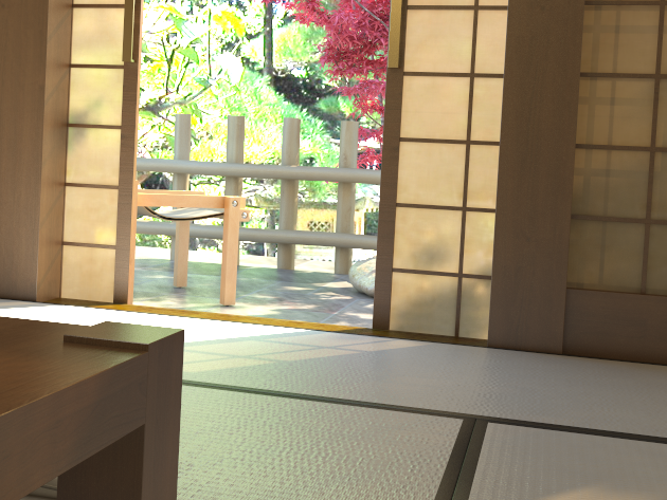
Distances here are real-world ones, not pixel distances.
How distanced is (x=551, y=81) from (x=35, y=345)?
239 centimetres

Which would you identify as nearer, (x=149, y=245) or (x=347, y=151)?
(x=347, y=151)

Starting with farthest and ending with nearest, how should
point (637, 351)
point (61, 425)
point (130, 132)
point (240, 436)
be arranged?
point (130, 132)
point (637, 351)
point (240, 436)
point (61, 425)

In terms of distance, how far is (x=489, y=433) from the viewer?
2.23m

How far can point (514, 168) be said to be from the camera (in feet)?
10.8

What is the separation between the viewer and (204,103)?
971cm

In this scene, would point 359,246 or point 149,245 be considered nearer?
point 359,246

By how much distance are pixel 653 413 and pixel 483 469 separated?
0.78 meters

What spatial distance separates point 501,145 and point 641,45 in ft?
1.91

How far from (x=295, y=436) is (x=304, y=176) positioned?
13.8 feet

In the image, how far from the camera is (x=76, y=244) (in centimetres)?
390

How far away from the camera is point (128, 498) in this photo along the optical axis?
51.0 inches

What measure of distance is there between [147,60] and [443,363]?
7.32 metres

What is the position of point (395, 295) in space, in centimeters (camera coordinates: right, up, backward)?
(24, -17, -363)

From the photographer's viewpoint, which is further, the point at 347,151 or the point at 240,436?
the point at 347,151

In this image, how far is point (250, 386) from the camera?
254cm

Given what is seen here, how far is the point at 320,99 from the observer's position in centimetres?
976

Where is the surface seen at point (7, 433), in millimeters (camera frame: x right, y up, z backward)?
(-328, -186, -942)

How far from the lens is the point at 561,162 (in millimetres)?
3255

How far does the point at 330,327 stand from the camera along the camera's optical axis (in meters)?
3.61

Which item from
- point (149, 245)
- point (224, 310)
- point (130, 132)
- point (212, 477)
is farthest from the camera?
point (149, 245)

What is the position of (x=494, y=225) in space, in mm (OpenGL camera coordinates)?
(564, 87, -3322)

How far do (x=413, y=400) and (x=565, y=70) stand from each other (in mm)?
1371
